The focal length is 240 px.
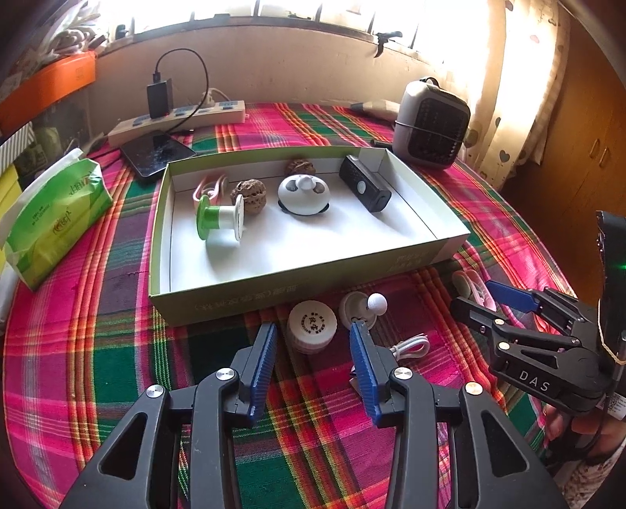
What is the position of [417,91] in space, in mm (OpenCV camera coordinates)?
(141, -235, 239)

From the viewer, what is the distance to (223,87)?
397mm

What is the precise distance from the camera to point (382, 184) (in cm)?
21.4

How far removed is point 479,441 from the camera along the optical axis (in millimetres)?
41

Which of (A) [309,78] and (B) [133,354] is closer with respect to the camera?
(B) [133,354]

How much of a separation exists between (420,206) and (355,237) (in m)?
0.091

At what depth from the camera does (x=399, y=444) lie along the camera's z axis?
5.0 centimetres

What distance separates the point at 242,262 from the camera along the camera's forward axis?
0.541 feet

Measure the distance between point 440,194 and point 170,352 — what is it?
1.129 feet

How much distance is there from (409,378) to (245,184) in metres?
0.170

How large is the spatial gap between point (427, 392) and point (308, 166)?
211mm

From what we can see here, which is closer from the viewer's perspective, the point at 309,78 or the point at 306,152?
the point at 306,152

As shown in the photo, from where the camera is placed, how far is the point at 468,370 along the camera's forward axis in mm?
137

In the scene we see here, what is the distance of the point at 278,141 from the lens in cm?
29.4

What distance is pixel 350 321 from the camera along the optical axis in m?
0.138

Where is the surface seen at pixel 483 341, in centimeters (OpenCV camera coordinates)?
(13.9, 6.1, 15.4)

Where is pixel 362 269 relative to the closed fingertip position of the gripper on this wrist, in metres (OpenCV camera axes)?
(0.032, -0.033, 0.019)

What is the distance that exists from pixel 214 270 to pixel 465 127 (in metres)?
0.390

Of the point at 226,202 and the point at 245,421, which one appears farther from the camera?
the point at 226,202

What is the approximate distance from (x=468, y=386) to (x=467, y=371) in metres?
0.099

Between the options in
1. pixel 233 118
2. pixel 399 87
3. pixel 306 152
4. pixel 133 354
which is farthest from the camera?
pixel 399 87

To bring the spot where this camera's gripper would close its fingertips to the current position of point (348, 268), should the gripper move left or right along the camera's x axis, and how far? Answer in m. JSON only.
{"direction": "right", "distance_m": 0.021}

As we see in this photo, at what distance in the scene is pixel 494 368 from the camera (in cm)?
9.8

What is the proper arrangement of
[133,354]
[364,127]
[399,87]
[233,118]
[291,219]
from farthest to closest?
[399,87], [364,127], [233,118], [291,219], [133,354]

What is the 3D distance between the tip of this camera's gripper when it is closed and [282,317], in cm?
2.4

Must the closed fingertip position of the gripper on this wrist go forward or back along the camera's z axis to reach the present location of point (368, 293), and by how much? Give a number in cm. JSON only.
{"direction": "forward", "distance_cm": 3.6}

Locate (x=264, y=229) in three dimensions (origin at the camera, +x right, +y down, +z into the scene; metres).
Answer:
(-0.038, -0.029, 0.188)
